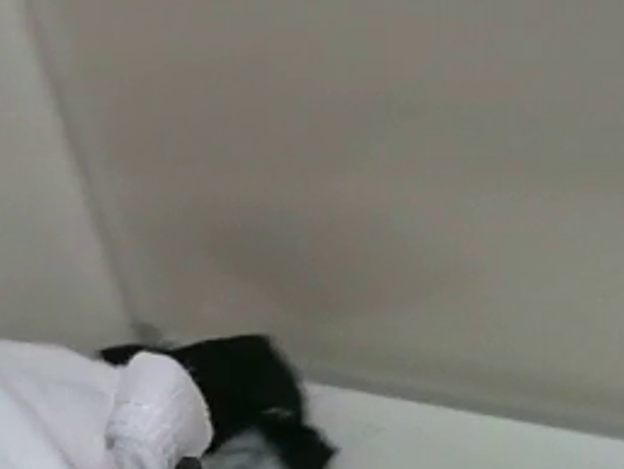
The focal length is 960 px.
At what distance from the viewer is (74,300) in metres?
1.02

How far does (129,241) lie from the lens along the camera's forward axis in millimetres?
1093

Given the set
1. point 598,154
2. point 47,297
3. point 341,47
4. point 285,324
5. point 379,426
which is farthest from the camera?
point 285,324

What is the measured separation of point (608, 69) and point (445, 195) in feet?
0.60

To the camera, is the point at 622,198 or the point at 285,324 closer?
the point at 622,198

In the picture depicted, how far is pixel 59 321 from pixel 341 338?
302 millimetres

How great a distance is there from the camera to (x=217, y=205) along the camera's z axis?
1.01m

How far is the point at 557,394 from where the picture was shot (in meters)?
0.90

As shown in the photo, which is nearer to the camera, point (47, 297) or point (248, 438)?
point (248, 438)

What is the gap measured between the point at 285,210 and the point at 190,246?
155 mm

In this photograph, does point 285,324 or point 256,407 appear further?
point 285,324

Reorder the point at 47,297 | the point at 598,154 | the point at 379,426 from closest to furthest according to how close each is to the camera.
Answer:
the point at 598,154 < the point at 379,426 < the point at 47,297

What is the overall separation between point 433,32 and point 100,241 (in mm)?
452

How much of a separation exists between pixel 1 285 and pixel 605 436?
1.910ft

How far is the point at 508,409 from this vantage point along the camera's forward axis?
89.8cm

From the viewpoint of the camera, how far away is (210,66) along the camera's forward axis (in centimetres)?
91.7

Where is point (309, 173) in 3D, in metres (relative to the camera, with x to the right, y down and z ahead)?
(-0.004, -0.055, 0.923)

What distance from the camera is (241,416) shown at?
34.34 inches

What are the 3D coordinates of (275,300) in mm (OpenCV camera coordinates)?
(-41, 72, 1046)

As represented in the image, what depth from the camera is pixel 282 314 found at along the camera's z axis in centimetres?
105.3

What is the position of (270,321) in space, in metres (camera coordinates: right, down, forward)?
(-0.047, 0.098, 1.070)

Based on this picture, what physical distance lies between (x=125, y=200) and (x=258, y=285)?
0.598 feet

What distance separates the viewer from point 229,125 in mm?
944
